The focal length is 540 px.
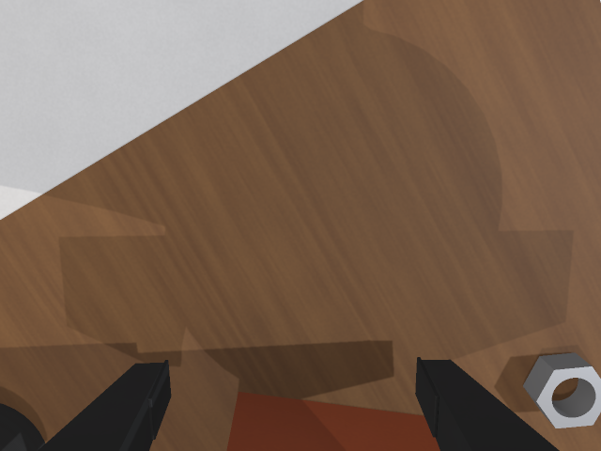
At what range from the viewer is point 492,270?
0.466 feet

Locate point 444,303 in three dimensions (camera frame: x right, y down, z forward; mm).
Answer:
(37, 20, 143)

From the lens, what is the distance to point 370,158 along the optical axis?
0.136 m

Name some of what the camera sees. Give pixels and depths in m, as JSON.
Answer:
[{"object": "nut", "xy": [578, 401], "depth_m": 0.145}]

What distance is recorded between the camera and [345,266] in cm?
14.1

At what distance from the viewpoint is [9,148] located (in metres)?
0.135

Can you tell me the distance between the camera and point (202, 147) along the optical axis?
135 mm

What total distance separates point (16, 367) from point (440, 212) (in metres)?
0.120

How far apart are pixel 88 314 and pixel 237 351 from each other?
0.041m

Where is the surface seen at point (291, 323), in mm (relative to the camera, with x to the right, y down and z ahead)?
(-2, 26, 144)

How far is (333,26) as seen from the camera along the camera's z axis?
0.130 metres

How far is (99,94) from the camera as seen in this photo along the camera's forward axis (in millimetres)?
132

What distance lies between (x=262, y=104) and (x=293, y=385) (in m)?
0.075

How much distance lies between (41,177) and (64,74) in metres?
0.026

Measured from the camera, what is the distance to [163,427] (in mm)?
149
